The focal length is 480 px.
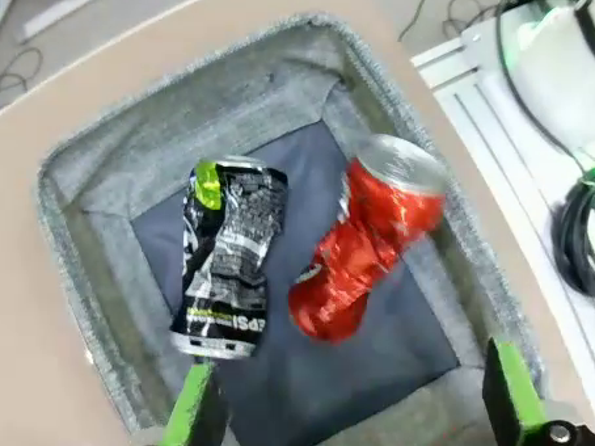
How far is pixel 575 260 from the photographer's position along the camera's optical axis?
45.4 centimetres

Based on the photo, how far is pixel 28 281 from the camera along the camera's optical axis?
0.329 m

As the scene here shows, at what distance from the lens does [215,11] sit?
0.366 metres

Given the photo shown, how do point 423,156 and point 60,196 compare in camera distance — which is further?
point 60,196

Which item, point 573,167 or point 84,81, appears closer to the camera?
point 84,81

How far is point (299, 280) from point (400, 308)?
7.8 cm

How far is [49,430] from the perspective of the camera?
1.015ft

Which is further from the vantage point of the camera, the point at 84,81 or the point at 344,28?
the point at 84,81

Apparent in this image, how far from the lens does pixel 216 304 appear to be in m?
0.272

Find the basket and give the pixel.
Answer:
(85, 272)

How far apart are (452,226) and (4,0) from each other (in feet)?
5.655

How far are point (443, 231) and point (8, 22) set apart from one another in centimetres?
168.8

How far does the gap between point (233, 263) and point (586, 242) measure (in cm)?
39.3

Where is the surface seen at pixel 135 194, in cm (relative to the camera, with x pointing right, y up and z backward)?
(-11.6, 2.1, -32.7)

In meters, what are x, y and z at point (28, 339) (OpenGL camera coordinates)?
(-0.209, -0.090, -0.322)

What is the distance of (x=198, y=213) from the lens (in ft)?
0.963

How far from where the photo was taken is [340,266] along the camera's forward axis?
0.874ft

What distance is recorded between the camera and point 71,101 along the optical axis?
13.95 inches
